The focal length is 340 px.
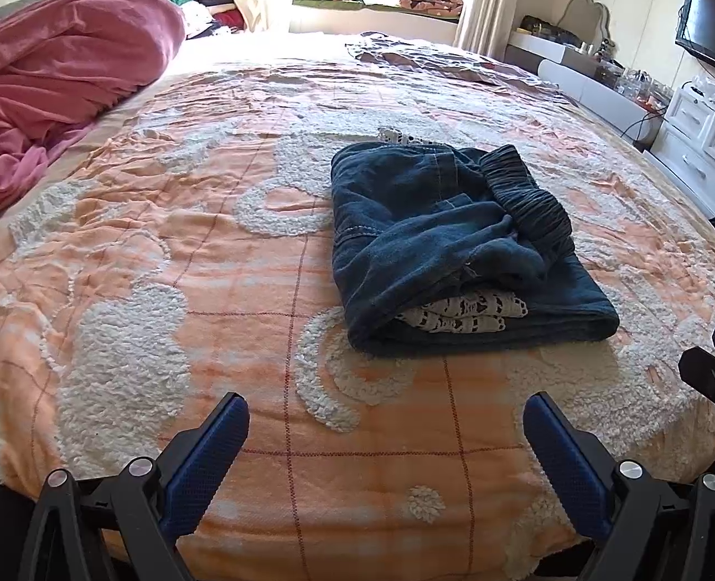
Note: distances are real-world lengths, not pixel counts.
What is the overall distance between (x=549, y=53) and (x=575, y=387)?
2.53 m

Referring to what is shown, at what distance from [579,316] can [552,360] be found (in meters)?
0.03

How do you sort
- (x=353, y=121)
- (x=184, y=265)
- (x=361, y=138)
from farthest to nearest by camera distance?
(x=353, y=121) > (x=361, y=138) > (x=184, y=265)

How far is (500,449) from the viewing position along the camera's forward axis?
0.14 metres

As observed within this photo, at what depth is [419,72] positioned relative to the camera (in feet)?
2.43

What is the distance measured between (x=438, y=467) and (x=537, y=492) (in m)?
0.06

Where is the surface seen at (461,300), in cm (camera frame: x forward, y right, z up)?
(16.9, 5.3, -0.5)

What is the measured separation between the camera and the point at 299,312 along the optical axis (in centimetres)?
18.8

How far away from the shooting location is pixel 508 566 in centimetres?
12.6

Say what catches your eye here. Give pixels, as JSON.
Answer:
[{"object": "pink duvet", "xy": [36, 96]}]

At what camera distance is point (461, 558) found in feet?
0.40

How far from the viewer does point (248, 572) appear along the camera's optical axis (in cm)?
11.1

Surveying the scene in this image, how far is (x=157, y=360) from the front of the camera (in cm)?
15.6

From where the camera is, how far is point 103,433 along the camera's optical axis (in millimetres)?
125

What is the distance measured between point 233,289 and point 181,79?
77.1cm

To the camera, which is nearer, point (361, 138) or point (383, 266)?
point (383, 266)

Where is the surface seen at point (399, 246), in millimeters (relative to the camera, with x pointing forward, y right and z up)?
(165, 20, 22)

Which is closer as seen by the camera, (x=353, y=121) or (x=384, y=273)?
(x=384, y=273)
